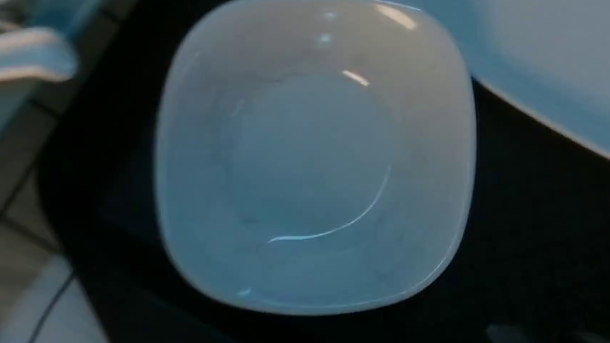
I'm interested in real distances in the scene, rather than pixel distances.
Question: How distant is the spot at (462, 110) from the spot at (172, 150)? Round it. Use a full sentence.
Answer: Measured in 3D, the distance from the spot at (172, 150) to the spot at (462, 110) is 12 cm.

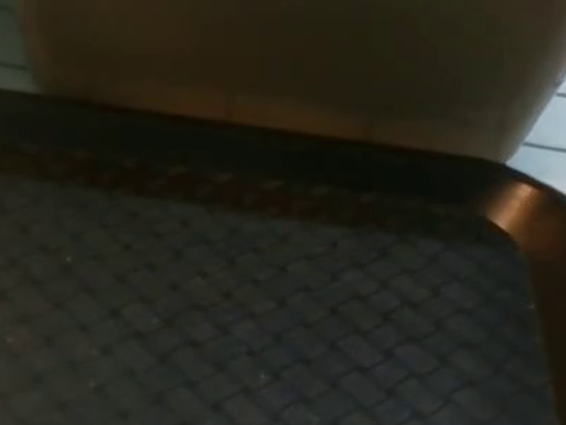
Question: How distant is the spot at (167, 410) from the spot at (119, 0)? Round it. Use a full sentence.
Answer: Measured in 3D, the distance from the spot at (119, 0) to the spot at (167, 410) is 14 cm.

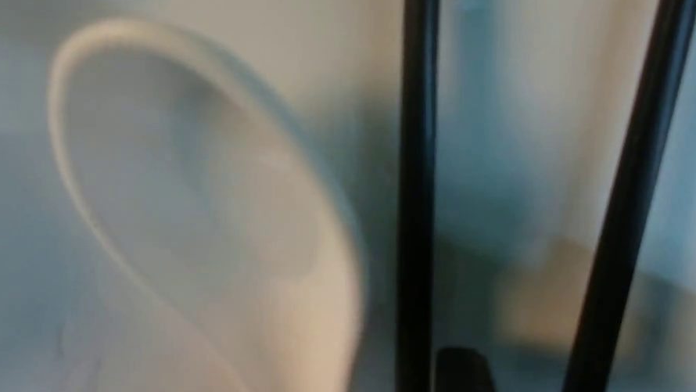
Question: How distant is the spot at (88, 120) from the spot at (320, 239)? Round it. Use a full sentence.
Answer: Measured in 3D, the distance from the spot at (320, 239) to the spot at (88, 120) is 4 cm.

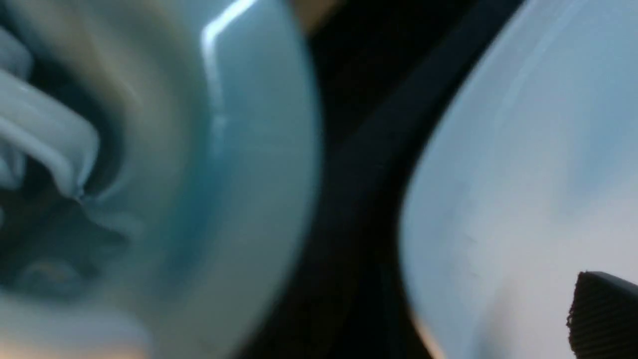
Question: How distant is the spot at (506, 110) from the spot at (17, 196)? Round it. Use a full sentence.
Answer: Measured in 3D, the distance from the spot at (17, 196) to the spot at (506, 110) is 15 cm.

